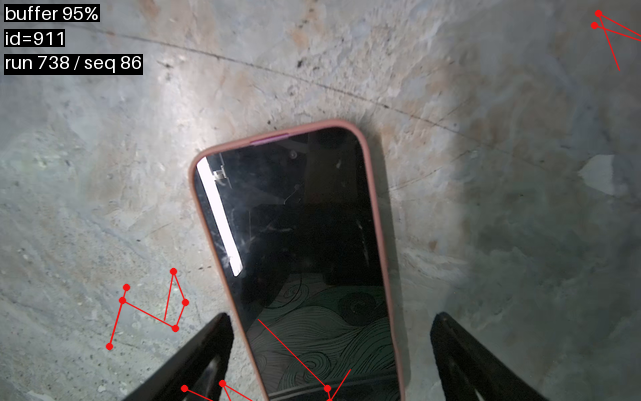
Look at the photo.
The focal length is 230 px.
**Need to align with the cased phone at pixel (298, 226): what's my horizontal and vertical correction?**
Left: 12 mm; up: 33 mm.

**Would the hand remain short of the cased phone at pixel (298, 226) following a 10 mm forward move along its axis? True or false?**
True.

